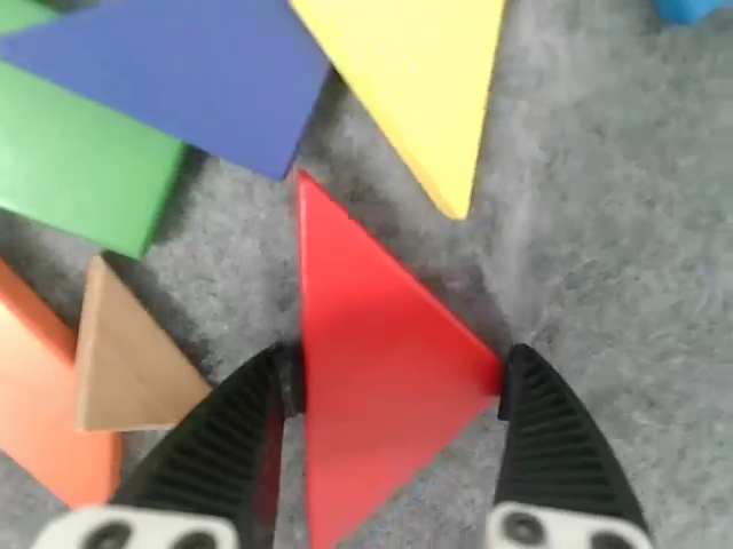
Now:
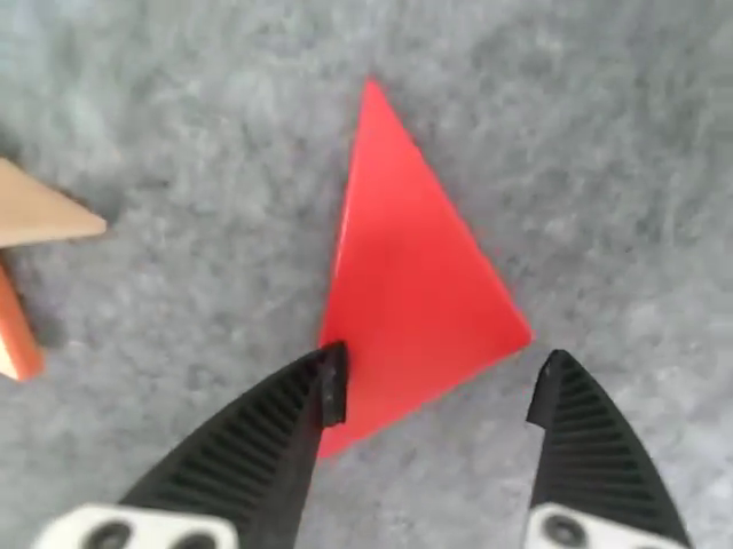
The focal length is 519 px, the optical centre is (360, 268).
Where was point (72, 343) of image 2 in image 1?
hidden
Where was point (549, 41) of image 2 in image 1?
[635, 408]
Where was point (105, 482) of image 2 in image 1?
out of view
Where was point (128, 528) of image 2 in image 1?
on the gripper
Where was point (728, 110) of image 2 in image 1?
[724, 486]
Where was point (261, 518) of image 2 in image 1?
on the gripper
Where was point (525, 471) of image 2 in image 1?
out of view
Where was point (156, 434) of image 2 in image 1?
out of view
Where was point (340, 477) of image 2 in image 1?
out of view
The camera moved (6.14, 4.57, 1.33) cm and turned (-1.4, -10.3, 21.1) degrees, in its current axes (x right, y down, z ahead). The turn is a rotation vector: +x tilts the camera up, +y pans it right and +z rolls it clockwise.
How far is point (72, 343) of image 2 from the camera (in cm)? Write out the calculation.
In image 1: hidden, so can't triangulate
Depth by eye: about 12.3 cm
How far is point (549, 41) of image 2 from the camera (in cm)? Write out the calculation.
In image 1: (635, 408)
Lens distortion: small
Corrected for the turn = (635, 408) rotated by (1.4, 10.3, -21.1) degrees = (801, 272)
Parallax in x = 801 - 549 = 252 px
Pixels from centre = 801 - 360 = 441 px
Depth = (focal length * move right - pixels from centre * move ahead) / parallax = (519 * 6.14 - 441 * 1.33) / 252 = (3186.66 - 586.53) / 252 = 2600.13 / 252 = 10.3 cm
